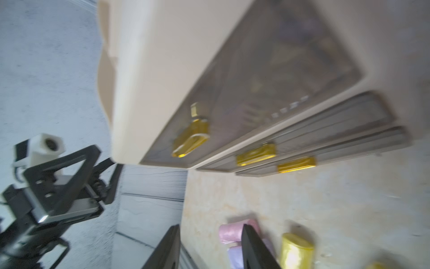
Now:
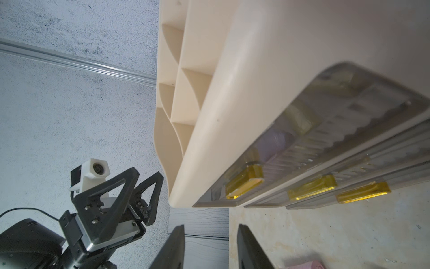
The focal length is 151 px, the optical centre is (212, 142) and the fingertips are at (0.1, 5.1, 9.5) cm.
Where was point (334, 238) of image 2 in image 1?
[269, 201]
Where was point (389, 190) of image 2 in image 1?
[316, 164]
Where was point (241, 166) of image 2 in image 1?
[186, 120]
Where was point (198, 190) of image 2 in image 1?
[142, 144]
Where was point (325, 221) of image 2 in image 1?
[265, 188]
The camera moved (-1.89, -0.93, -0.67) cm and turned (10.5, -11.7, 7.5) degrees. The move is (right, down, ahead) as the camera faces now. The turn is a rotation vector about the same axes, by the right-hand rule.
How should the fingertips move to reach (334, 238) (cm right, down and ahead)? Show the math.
Match in image 1: (269, 201)
Lens distortion: small
Corrected for the turn = (269, 201) rotated by (-10.5, 11.7, -7.5) degrees = (327, 233)
Shift in x = 327 - 334 = -7 px, too small to triangulate
Depth: about 23.8 cm
Right of the camera: about 19.4 cm
Down from the camera: about 14.1 cm
Offset = (right, down, depth) - fingertips = (19.4, 14.1, 23.8) - (0.1, 5.1, 9.5) = (19.3, 9.0, 14.3) cm
Between the fingers? no
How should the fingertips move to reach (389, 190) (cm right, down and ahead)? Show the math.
Match in image 1: (316, 164)
Lens distortion: small, but non-square pixels can throw off triangulation
Depth: about 14.8 cm
Right of the camera: about 17.5 cm
Down from the camera: about 4.4 cm
Offset = (right, down, depth) - fingertips = (17.5, 4.4, 14.8) - (0.1, 5.1, 9.5) = (17.4, -0.7, 5.3) cm
Between the fingers? no
